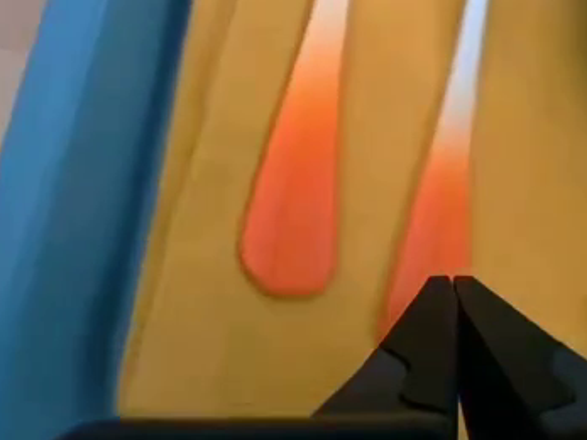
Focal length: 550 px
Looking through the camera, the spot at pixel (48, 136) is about 0.099 metres away.
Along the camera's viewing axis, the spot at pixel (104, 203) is 0.108 metres out.
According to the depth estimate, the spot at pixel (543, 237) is 0.122 metres from the camera.
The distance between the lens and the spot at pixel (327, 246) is 0.113 metres.
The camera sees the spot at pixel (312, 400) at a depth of 0.107 metres.
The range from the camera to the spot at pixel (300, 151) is 0.115 metres.
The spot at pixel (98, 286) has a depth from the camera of 0.109 metres.
